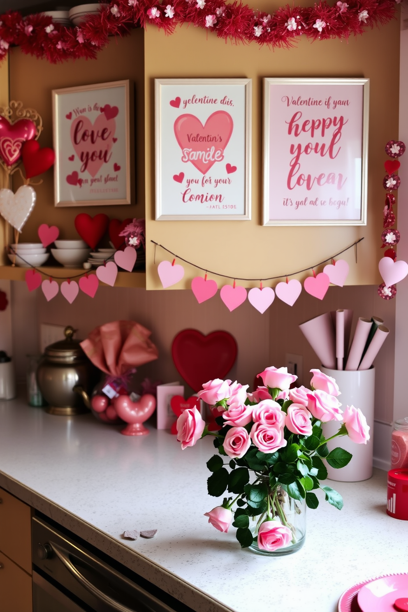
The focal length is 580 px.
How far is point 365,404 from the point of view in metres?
1.50

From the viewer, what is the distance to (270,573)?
1066mm

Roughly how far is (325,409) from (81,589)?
28.0 inches

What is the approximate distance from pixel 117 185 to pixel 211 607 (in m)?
1.17

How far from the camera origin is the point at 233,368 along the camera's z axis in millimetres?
1928

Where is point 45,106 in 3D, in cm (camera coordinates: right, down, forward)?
(-50, -63, 185)

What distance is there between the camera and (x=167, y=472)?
5.07 ft

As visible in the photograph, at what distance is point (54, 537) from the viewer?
1378 mm

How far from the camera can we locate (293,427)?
1.02 meters

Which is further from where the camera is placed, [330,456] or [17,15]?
[17,15]

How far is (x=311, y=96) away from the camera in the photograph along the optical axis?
142 centimetres

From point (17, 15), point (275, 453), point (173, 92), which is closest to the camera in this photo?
point (275, 453)

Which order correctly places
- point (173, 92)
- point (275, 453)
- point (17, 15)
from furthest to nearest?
point (17, 15) > point (173, 92) > point (275, 453)

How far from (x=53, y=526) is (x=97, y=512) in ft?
0.56

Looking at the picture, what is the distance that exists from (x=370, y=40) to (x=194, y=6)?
433 millimetres

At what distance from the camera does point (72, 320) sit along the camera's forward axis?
2.35 metres

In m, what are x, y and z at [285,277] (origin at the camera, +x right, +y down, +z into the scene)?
(0.21, -0.07, 1.47)

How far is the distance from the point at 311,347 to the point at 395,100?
2.35 feet

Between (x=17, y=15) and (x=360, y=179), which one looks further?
(x=17, y=15)

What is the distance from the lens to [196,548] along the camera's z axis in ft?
3.79

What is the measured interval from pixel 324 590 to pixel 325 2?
1.27 metres

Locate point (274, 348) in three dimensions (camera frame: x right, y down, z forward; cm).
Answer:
(23, 14, 188)

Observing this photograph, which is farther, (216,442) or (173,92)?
(173,92)
